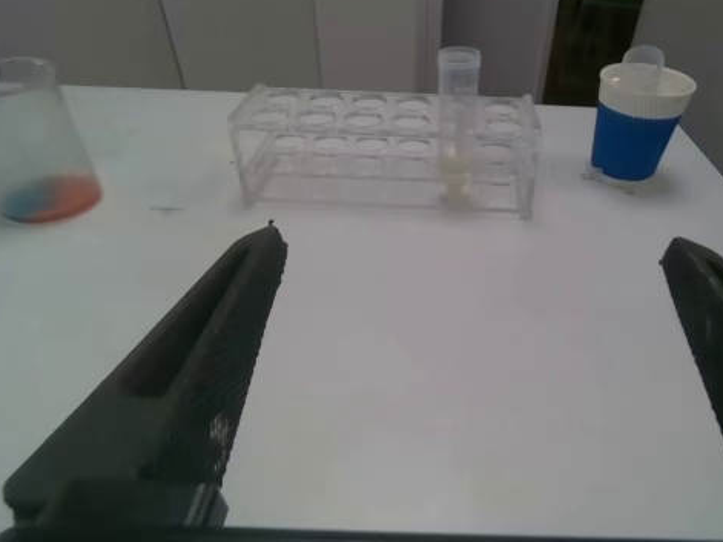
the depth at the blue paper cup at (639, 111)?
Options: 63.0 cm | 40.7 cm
40.7 cm
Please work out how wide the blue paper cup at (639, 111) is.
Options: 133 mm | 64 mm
64 mm
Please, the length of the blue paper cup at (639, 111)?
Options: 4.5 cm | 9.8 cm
9.8 cm
